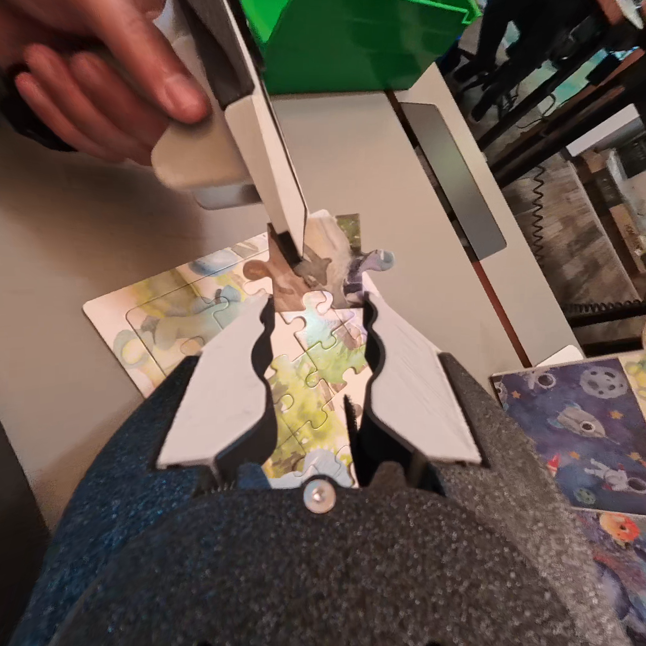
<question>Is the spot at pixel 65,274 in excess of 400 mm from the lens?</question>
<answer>no</answer>
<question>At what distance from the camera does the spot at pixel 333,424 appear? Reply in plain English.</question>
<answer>Looks like 225 mm.</answer>
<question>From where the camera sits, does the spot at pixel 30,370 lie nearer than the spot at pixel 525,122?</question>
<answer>yes</answer>
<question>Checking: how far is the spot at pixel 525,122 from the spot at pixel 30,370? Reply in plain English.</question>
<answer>approx 3318 mm</answer>
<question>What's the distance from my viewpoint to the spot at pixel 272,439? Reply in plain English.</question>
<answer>The depth is 75 mm.</answer>
